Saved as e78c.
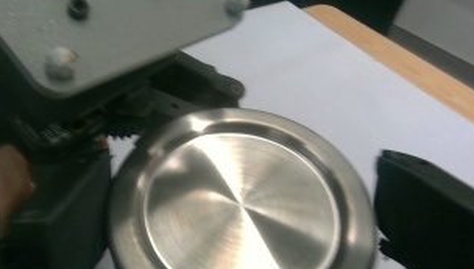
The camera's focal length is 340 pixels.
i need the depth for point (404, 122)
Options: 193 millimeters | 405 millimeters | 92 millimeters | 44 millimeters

405 millimeters

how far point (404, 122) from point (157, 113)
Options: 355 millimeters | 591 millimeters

355 millimeters

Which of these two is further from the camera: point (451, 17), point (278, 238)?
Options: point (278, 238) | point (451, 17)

point (451, 17)

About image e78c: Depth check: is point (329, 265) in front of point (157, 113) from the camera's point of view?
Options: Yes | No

Yes

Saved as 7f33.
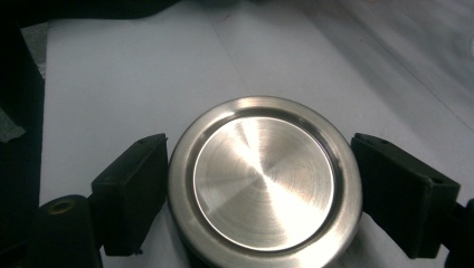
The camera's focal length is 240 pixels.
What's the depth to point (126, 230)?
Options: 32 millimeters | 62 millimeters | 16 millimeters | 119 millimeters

62 millimeters

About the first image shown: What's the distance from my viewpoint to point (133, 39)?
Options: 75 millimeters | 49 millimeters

75 millimeters

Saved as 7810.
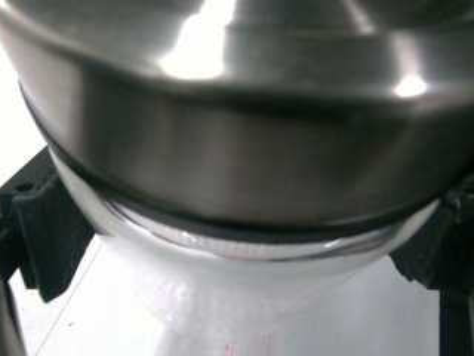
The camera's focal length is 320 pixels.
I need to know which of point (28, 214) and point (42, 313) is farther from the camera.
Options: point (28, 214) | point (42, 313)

point (42, 313)

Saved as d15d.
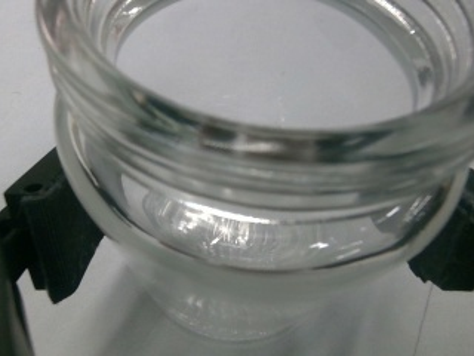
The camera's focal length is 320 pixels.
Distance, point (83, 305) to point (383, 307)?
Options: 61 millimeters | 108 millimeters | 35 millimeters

108 millimeters

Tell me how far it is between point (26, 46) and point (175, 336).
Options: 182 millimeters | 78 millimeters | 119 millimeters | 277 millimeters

182 millimeters

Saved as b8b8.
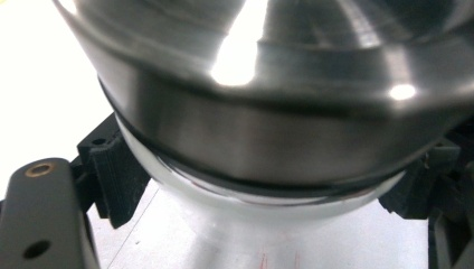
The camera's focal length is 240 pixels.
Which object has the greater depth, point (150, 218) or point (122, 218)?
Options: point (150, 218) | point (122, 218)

point (150, 218)

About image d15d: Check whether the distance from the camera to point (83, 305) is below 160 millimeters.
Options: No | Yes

Yes

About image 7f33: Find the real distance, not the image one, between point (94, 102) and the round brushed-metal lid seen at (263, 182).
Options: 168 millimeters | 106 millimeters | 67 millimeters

106 millimeters

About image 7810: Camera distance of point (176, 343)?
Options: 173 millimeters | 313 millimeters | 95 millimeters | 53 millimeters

173 millimeters

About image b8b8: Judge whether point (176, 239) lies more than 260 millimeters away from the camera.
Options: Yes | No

No

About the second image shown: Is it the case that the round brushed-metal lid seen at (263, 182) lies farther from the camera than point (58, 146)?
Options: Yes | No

No

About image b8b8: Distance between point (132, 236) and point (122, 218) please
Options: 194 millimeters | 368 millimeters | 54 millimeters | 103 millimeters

103 millimeters

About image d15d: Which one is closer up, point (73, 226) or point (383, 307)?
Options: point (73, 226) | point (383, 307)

point (73, 226)

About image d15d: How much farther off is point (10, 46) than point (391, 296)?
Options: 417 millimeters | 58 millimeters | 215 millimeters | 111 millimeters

58 millimeters

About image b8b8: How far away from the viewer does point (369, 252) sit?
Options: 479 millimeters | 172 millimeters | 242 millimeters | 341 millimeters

172 millimeters

